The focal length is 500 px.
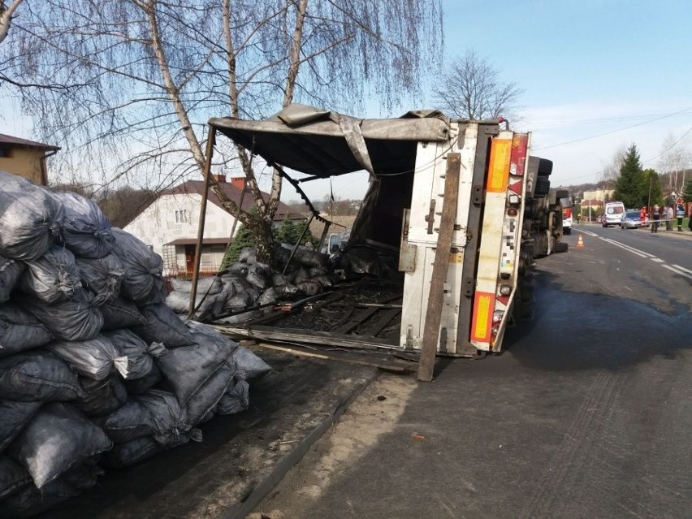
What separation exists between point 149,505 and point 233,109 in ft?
23.7

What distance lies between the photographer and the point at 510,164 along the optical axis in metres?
5.16

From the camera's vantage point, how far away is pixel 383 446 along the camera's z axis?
3.55 m

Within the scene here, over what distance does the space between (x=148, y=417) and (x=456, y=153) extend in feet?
12.3

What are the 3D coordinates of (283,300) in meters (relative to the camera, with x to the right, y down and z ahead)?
(-1.01, 0.66, 8.12)

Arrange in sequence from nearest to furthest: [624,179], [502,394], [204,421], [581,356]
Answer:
[204,421]
[502,394]
[581,356]
[624,179]

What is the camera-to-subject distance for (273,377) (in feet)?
16.0

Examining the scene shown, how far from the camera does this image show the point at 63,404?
8.79 ft

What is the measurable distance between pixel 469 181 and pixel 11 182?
400 cm

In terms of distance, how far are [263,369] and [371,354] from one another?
1.46m

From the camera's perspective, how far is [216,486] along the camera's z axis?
2.88 metres

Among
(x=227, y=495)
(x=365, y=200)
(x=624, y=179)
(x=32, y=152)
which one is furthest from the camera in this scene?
(x=624, y=179)

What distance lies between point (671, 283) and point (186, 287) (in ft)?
32.4

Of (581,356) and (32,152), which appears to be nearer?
(581,356)

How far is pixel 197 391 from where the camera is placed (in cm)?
351

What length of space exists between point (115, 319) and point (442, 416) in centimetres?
258

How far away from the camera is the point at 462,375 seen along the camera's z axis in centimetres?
502

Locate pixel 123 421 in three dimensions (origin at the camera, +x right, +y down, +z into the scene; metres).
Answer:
(-1.31, 0.95, 2.94)

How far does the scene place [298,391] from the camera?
4453mm

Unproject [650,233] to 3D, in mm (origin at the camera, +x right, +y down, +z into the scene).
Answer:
(19329, -1652, 31719)

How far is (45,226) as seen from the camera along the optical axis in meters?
2.55

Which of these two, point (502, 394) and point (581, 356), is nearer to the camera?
point (502, 394)

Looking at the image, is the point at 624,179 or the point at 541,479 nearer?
the point at 541,479
